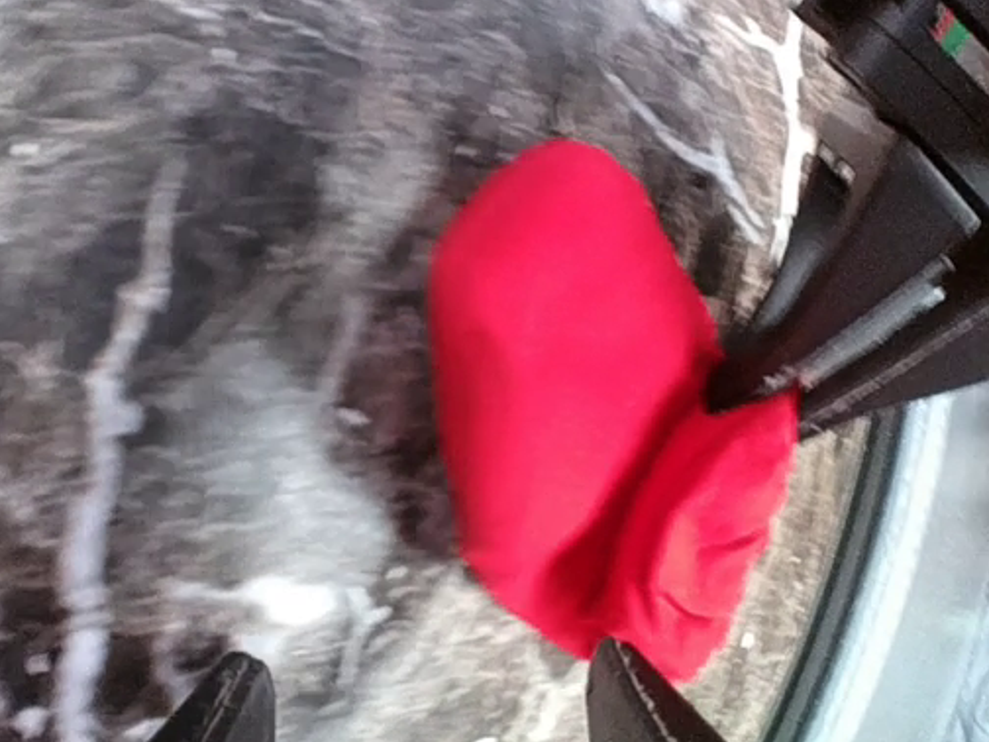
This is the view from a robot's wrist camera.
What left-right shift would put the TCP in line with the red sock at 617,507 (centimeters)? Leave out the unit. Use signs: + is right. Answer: 3.8
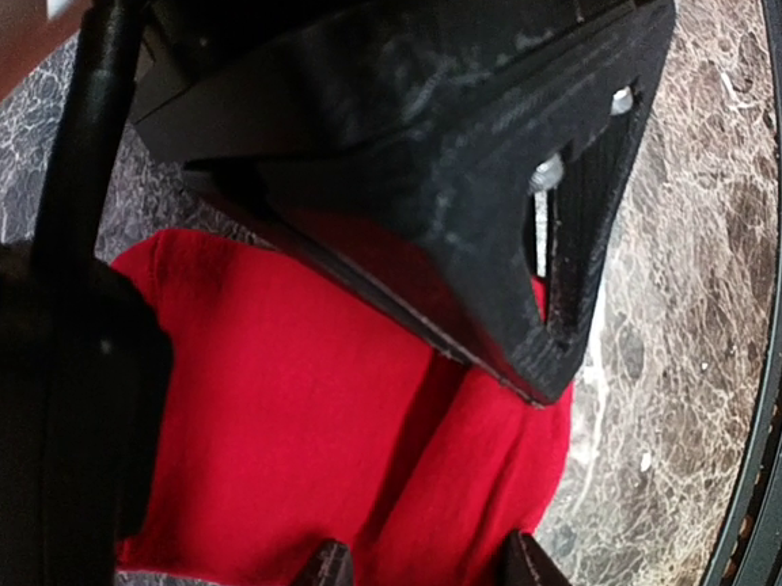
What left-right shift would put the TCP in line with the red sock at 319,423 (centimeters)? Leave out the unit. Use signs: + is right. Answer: -2.4
